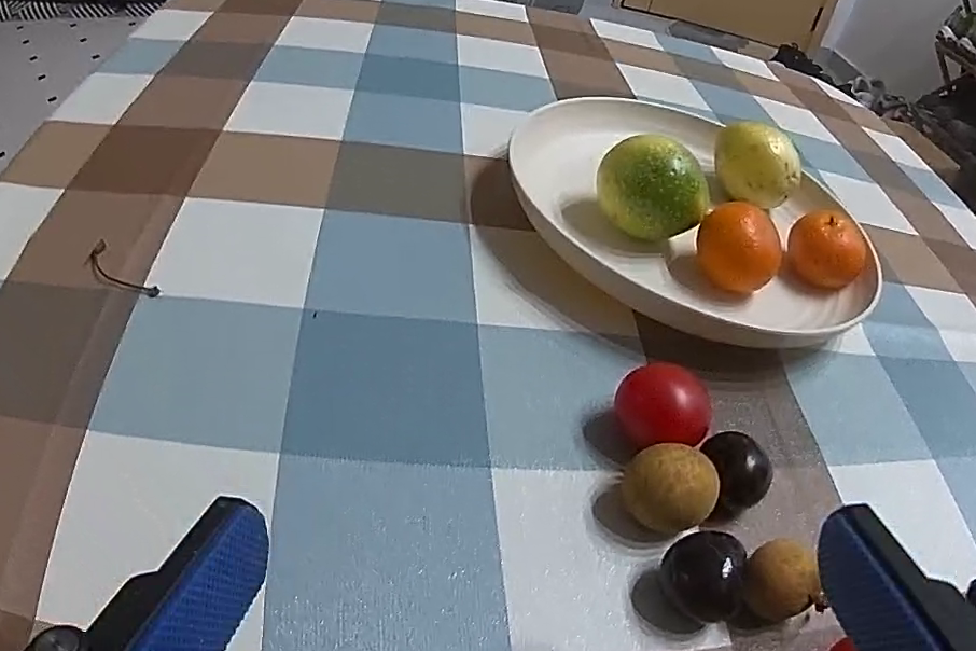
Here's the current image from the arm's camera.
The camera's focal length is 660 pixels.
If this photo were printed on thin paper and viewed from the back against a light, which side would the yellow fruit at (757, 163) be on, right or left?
Left

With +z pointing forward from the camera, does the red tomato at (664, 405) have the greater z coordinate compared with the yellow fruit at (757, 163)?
No

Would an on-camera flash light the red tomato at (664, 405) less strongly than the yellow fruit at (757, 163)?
No

